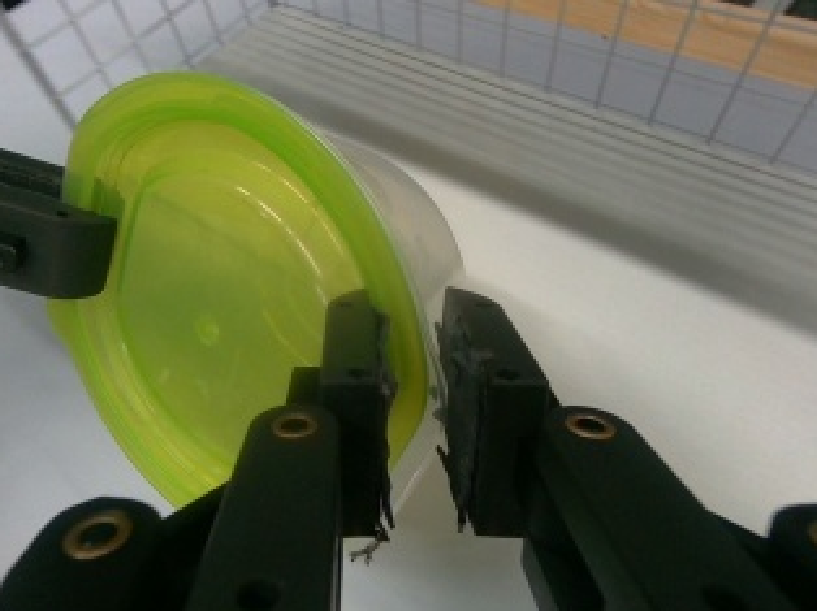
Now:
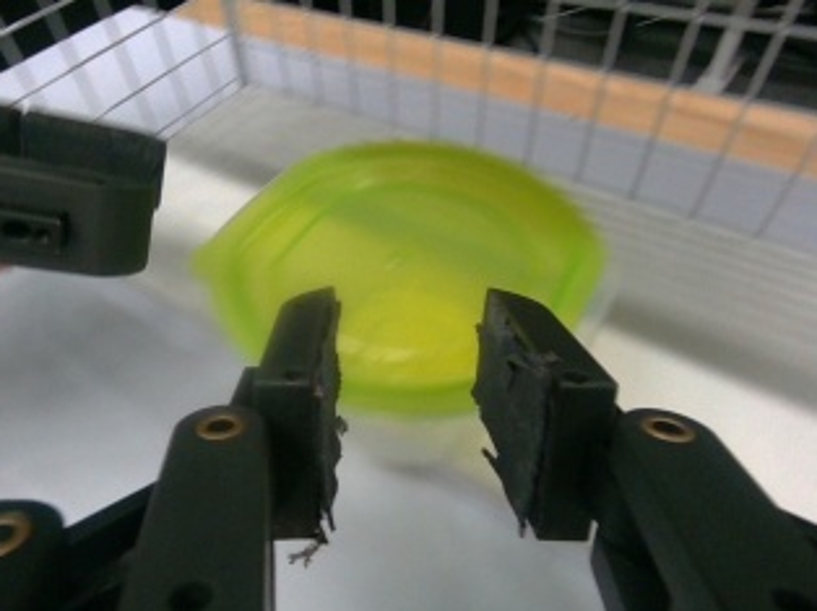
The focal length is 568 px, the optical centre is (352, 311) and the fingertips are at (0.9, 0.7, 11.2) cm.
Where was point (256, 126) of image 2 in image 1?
[286, 47]
